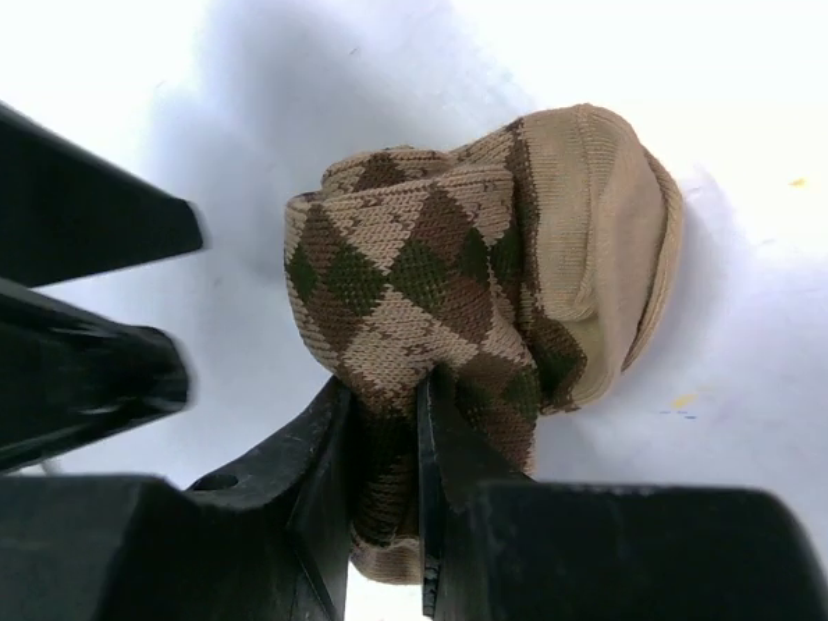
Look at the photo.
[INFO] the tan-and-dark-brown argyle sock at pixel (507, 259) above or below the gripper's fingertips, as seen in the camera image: above
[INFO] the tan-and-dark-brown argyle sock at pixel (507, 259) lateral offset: 2.8 cm right
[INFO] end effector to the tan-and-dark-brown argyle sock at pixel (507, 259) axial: 0.8 cm
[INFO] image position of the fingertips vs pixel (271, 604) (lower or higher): higher
